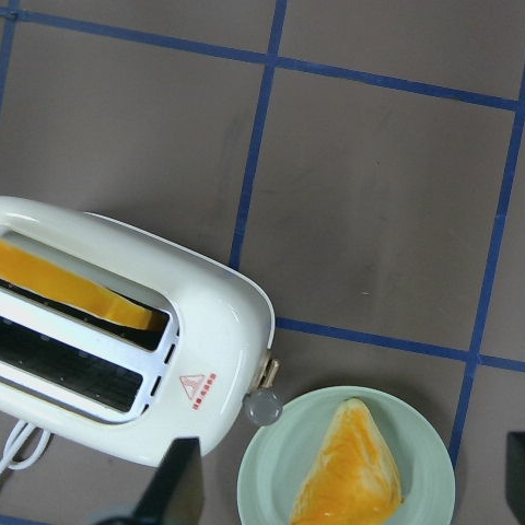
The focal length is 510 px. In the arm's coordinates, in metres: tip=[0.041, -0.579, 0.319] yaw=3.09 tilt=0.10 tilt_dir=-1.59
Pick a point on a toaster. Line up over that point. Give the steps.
Toaster: pixel (117, 388)
Where the gripper would land: (328, 327)
Error right in the picture: about -0.144 m
Error up in the picture: about -0.020 m
Picture right, in the arm's axes = (cos(yaw), sin(yaw)) = (cos(3.09), sin(3.09)) = (-0.999, 0.052)
Picture up, in the arm's axes = (-sin(yaw), cos(yaw)) = (-0.052, -0.999)
Move = error right * picture right + error up * picture up = -0.144 * (-0.999, 0.052) + (-0.020) * (-0.052, -0.999) = (0.145, 0.012) m
Goal = tip + move = (0.041, -0.579) + (0.145, 0.012) = (0.186, -0.567) m
Length of the move = sqrt(0.145^2 + 0.012^2) = 0.145 m
Lined up already (within 0.02 m)? 0.145 >= 0.02, so no
